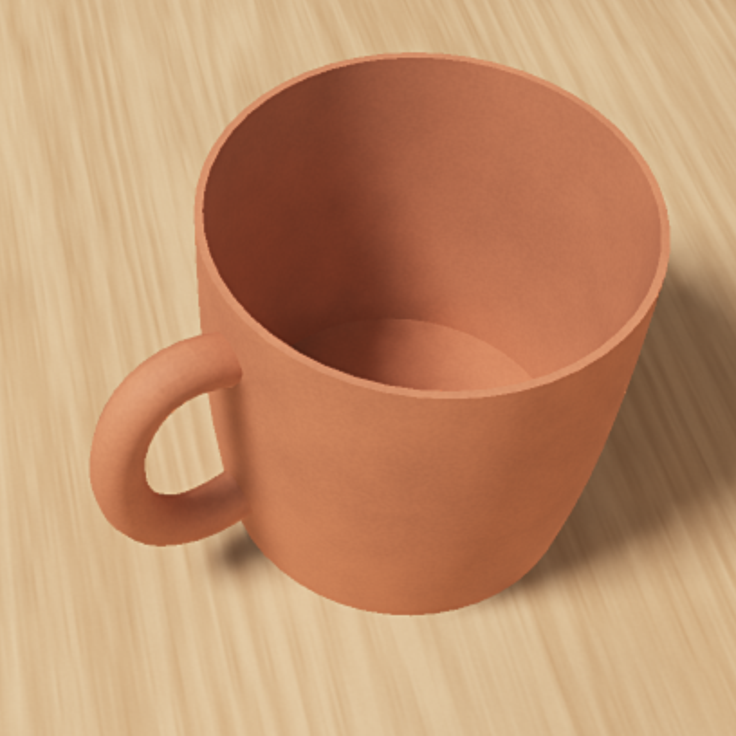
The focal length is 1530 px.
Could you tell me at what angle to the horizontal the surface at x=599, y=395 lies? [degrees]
89°
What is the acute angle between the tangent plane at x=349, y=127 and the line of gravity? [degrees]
1°
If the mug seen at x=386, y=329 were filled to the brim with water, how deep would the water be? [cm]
7 centimeters
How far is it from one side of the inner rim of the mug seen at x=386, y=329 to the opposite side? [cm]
8 centimeters
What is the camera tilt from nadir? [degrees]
38°
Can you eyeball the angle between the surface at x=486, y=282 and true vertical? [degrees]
6°
